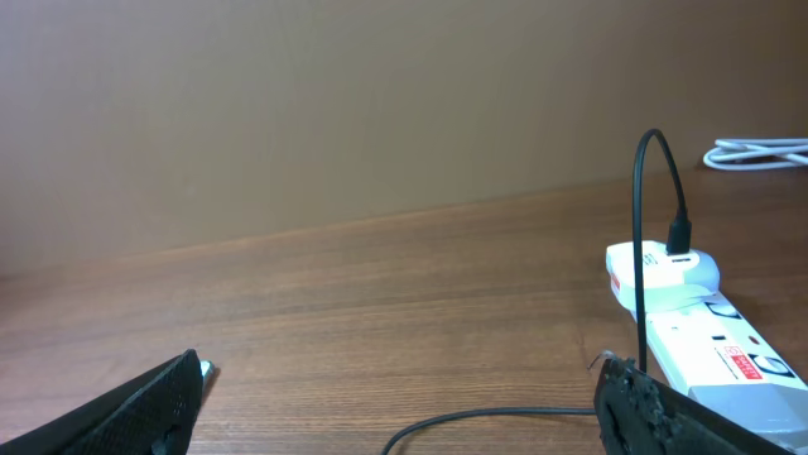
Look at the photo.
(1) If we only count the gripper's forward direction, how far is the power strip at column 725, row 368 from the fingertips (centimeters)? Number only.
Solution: 12.3
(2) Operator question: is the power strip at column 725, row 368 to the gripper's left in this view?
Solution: no
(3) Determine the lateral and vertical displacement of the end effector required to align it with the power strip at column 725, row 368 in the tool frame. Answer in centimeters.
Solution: 20.2 to the right and 11.4 down
